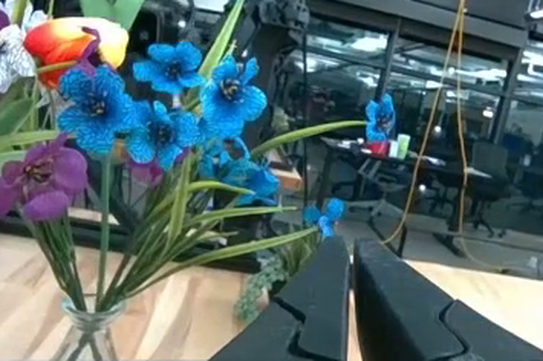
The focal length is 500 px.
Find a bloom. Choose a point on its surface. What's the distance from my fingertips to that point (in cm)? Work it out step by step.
Where the fingertips would meet: at (363, 263), depth: about 10.9 cm
Bloom: at (39, 182), depth: about 17.7 cm
Forward = object depth - fingertip depth = 17.7 - 10.9 = 6.8 cm
Right of the fingertips: about -10.8 cm
Down from the fingertips: about -1.7 cm
Total distance = sqrt(forward^2 + right^2 + down^2) = sqrt(6.8^2 + (-10.8)^2 + (-1.7)^2) = 12.9 cm
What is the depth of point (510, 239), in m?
4.648
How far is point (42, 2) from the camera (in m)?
0.391
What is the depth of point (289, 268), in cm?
58.9
